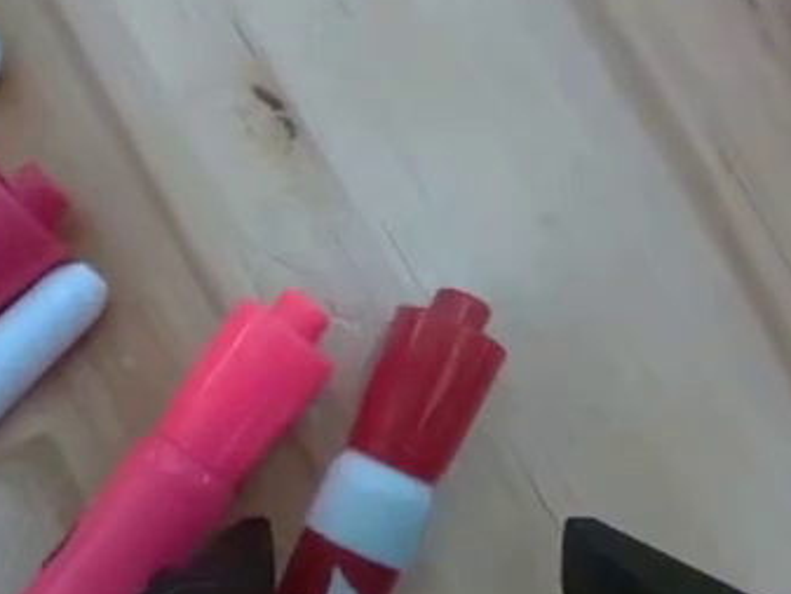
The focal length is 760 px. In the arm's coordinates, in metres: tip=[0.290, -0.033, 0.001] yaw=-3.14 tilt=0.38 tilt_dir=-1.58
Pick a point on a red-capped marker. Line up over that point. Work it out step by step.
Red-capped marker: at (440, 365)
Going straight down, the gripper lands at: (417, 538)
Error right in the picture ≈ 0.003 m
Error up in the picture ≈ 0.025 m
Picture right, in the arm's axes = (cos(yaw), sin(yaw)) = (cos(-3.14), sin(-3.14)) = (-1.000, -0.002)
Picture up, in the arm's axes = (-sin(yaw), cos(yaw)) = (0.002, -1.000)
Move = error right * picture right + error up * picture up = 0.003 * (-1.000, -0.002) + 0.025 * (0.002, -1.000) = (-0.003, -0.025) m
Target = tip + move = (0.290, -0.033) + (-0.003, -0.025) = (0.287, -0.058) m
Distance to move = sqrt((-0.003)^2 + (-0.025)^2) = 0.025 m
Already lined up (within 0.02 m)? 0.025 >= 0.02, so no
